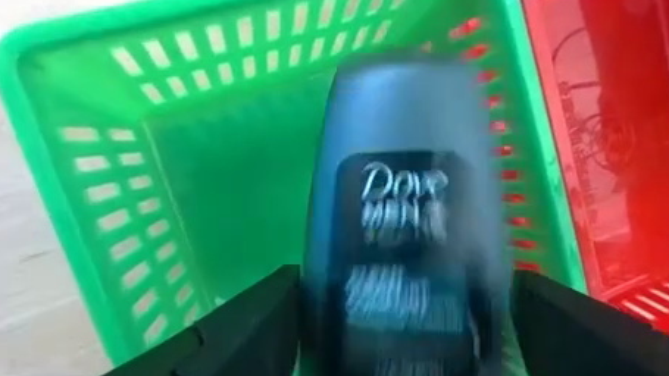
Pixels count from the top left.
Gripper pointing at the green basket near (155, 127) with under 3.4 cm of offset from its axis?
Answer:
No.
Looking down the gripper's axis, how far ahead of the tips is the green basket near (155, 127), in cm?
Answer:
Close to 5.0 cm.
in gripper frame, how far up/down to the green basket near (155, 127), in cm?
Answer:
It's 2.8 cm up.
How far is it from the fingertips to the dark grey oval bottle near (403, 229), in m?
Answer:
0.025 m.
